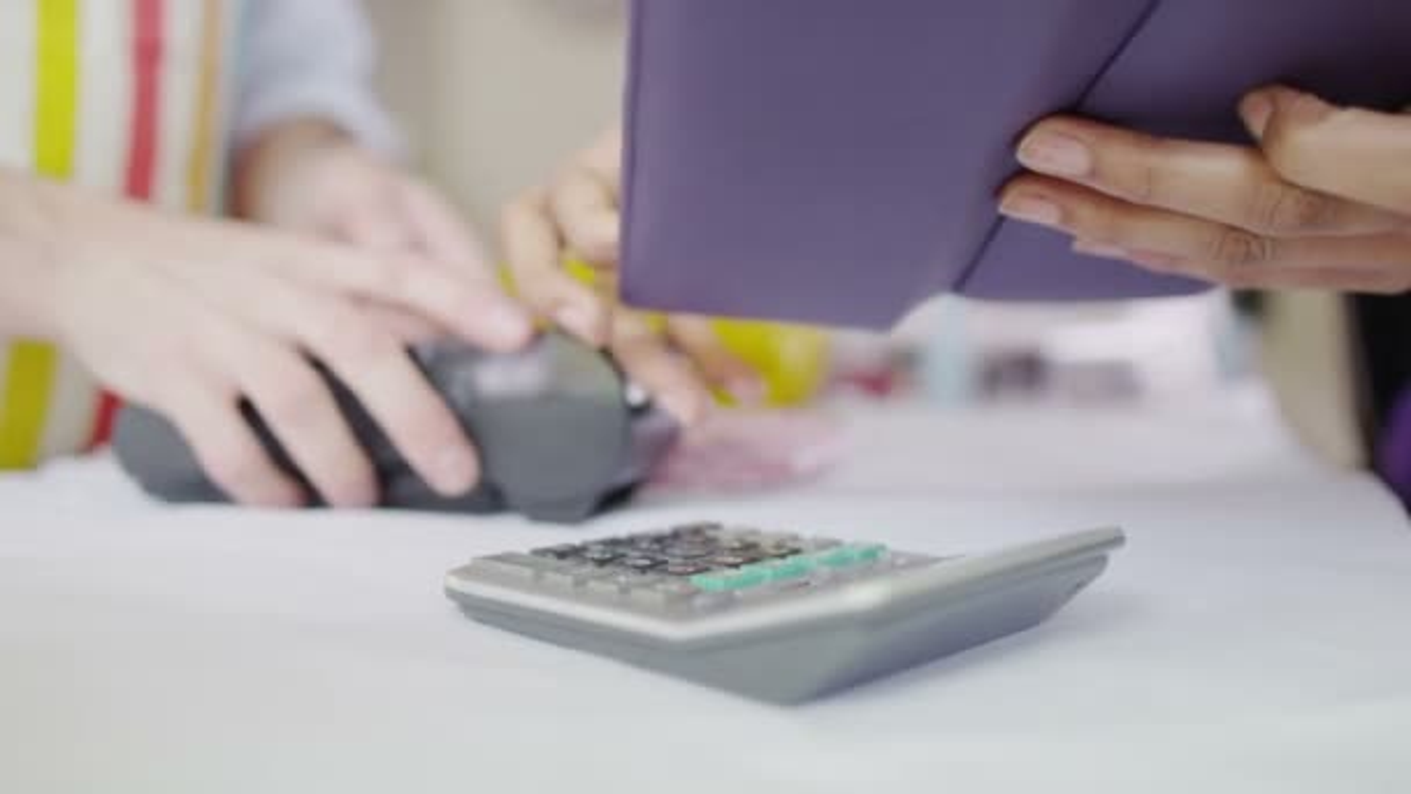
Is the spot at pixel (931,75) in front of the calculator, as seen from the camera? No
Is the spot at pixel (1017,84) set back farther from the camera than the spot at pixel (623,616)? Yes
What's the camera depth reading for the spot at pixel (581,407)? 56.7 cm
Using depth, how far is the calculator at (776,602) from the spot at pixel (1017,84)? 15.9 cm
